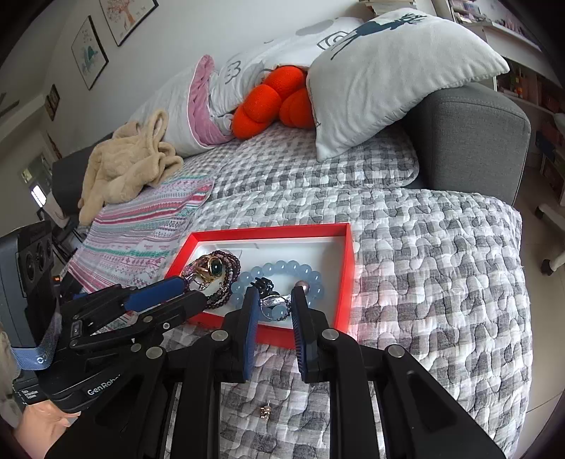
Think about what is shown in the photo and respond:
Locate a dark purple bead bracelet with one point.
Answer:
[231, 263]

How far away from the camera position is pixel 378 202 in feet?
0.833

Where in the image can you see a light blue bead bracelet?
(283, 267)

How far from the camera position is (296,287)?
11.9cm

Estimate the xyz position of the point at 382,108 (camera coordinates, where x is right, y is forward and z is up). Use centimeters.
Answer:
(16.2, 25.6, 19.8)

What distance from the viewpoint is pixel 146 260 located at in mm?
430

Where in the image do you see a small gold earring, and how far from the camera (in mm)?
(265,412), 133 mm

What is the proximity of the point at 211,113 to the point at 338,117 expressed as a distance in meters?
0.658

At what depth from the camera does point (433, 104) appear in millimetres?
188

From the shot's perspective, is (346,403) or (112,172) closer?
(346,403)

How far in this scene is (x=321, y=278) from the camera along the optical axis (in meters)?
0.162

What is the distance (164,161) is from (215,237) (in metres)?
0.665

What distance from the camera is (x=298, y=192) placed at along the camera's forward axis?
1.076 feet

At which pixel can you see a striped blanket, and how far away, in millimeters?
(141, 230), 603 millimeters

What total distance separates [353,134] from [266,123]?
0.430 m

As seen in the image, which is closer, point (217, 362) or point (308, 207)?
point (217, 362)

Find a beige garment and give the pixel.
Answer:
[127, 166]

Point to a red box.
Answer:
(348,279)

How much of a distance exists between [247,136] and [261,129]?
0.053m

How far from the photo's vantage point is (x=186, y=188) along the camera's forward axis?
2.025 feet

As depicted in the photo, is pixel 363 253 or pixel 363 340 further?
pixel 363 253

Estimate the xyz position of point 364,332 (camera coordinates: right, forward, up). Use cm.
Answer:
(7.3, 15.7, -7.8)

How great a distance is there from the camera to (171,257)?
13.18 inches
